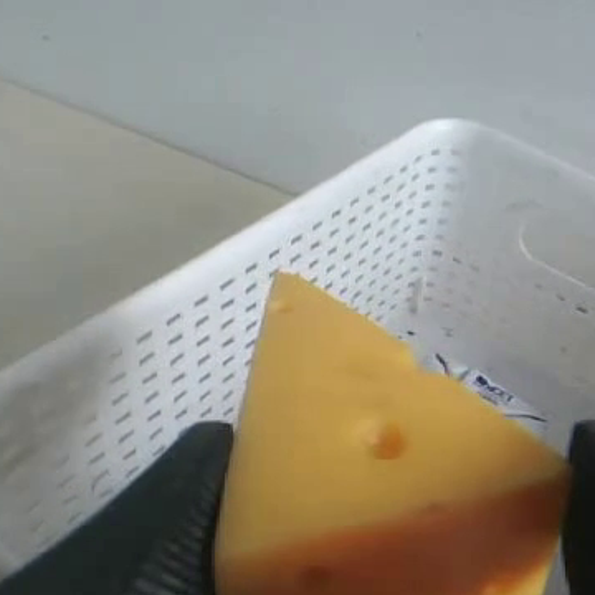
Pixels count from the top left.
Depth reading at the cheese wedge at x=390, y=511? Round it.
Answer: I'd estimate 10 centimetres.
